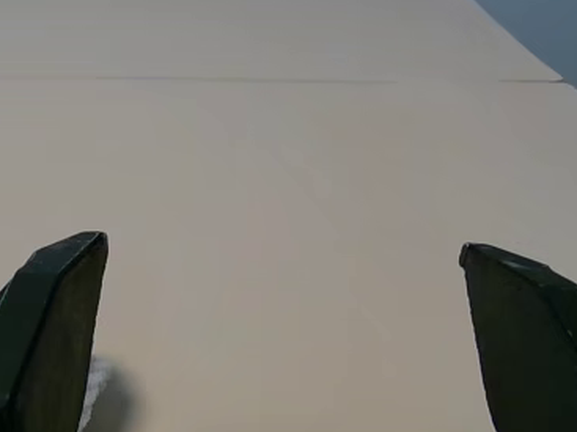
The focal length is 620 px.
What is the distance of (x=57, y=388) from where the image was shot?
88mm

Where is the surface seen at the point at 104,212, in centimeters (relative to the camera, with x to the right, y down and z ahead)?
(-9.3, -0.2, 30.7)

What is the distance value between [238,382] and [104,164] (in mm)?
178

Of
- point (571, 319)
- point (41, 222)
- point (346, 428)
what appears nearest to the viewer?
point (571, 319)

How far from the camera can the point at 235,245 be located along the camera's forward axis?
0.940ft

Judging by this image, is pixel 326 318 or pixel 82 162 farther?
pixel 82 162

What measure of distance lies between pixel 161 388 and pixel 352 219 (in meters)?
0.13

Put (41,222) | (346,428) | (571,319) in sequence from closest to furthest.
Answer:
1. (571,319)
2. (346,428)
3. (41,222)

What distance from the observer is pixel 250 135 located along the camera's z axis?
0.38m

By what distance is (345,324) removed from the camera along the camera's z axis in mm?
243

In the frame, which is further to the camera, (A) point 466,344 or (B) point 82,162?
(B) point 82,162

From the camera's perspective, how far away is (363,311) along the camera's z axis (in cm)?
24.9

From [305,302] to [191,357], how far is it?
53 mm

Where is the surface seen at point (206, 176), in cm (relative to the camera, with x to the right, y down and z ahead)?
(-4.5, -2.2, 33.9)

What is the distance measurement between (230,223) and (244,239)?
0.048 feet

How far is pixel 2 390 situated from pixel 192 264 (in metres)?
0.20

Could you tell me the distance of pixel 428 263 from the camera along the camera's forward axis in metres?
0.28

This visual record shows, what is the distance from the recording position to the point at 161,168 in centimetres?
34.4

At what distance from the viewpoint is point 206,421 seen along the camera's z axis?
8.10 inches

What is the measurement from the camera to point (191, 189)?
32.7 centimetres

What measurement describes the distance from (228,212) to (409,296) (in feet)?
0.33

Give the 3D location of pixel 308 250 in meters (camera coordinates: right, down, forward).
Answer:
(0.009, 0.016, 0.283)
